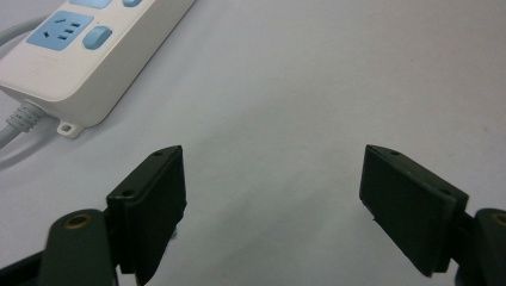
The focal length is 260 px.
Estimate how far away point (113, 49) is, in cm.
15.7
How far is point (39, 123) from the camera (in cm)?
17.1
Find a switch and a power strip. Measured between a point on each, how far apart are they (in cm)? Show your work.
Switch: at (100, 32), depth ≈ 16.1 cm
Power strip: at (73, 67), depth ≈ 15.2 cm
Offset in the image plane ≈ 2.7 cm
Depth offset = 16.1 − 15.2 = 0.9 cm
Distance = √(offset in the image plane² + depth offset²) = √(2.7² + 0.9²) = 2.8 cm
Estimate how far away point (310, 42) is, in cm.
18.1
